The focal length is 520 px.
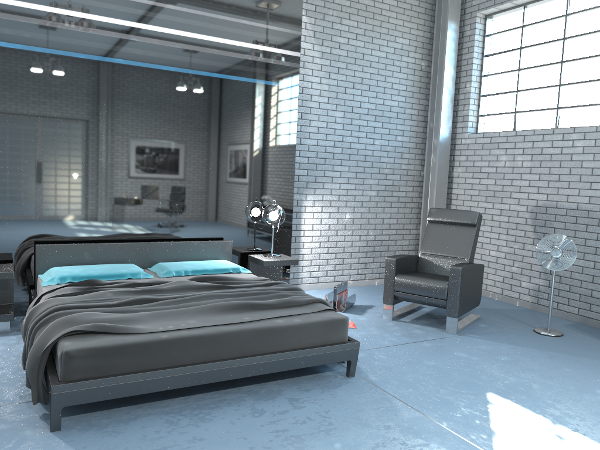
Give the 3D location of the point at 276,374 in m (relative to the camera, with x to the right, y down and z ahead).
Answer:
(-0.16, 1.03, 3.58)

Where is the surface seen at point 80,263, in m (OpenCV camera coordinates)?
(-1.98, 0.35, 4.70)

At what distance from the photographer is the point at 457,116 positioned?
6.77 metres

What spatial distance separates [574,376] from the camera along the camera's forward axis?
382cm

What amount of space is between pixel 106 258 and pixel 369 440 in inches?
122

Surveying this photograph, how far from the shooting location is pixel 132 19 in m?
4.83

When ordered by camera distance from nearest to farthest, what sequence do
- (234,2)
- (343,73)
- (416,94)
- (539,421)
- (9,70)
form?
(539,421) → (9,70) → (234,2) → (343,73) → (416,94)

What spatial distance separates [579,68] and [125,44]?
4659 millimetres

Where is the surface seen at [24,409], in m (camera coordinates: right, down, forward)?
(-1.53, 1.03, 2.89)

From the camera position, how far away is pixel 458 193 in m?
6.77

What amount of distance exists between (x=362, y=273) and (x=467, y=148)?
2.09 m

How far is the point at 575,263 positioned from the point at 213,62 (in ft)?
14.0

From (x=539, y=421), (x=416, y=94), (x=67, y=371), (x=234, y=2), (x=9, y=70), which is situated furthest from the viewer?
(x=416, y=94)

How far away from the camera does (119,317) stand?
10.3ft

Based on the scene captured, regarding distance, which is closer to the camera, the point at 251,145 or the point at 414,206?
the point at 251,145

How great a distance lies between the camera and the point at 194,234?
5346 millimetres

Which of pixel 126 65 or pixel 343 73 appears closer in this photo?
pixel 126 65

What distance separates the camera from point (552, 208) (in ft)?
18.4

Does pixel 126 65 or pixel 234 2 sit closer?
pixel 126 65

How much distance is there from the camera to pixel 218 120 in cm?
535

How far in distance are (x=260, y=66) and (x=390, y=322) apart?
2967mm

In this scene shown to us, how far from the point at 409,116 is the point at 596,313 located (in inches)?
125

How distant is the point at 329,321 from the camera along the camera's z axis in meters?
3.48
